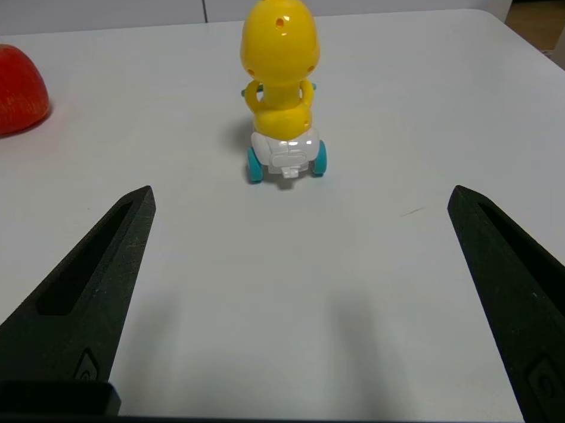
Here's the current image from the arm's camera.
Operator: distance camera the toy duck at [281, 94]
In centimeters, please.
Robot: 25.4 centimeters.
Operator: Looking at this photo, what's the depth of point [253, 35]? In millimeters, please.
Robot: 230 millimeters.
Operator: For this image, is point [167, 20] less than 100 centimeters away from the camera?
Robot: Yes.
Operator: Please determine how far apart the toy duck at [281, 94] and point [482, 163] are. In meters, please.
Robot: 0.164 meters.
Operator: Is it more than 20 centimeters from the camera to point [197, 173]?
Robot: Yes.
